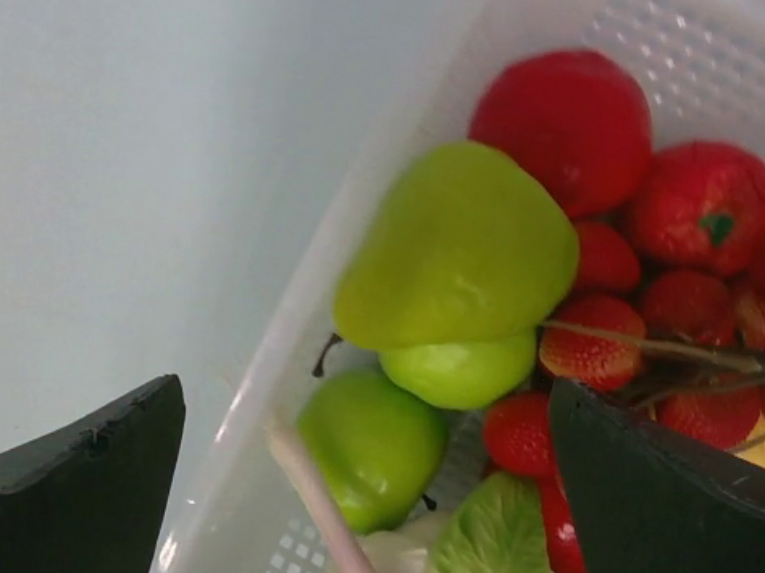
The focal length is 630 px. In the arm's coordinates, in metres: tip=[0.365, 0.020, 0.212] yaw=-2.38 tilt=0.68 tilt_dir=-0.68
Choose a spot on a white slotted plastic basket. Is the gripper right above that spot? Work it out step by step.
White slotted plastic basket: at (686, 36)
Going straight down, the gripper lands at: (388, 319)
Error right in the image ≈ 0.105 m
Error up in the image ≈ 0.097 m
Image right, in the arm's axes = (cos(yaw), sin(yaw)) = (cos(-2.38), sin(-2.38)) = (-0.724, -0.690)
Image up, in the arm's axes = (-sin(yaw), cos(yaw)) = (0.690, -0.724)
Move = error right × image right + error up × image up = 0.105 × (-0.724, -0.690) + 0.097 × (0.690, -0.724) = (-0.009, -0.143) m
New position = tip + move = (0.365, 0.020) + (-0.009, -0.143) = (0.356, -0.123) m
Distance to move = √((-0.009)² + (-0.143)²) = 0.143 m
Lined up (within 0.02 m)? 0.143 ≥ 0.02, so no
